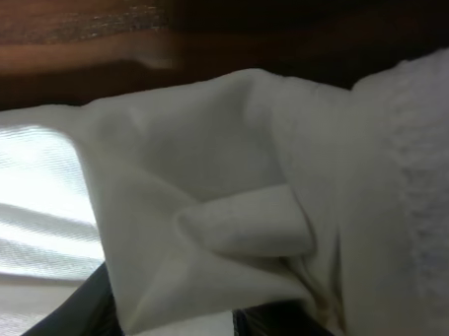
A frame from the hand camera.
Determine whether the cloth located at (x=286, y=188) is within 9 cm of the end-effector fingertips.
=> Yes
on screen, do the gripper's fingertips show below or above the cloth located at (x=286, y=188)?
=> Below
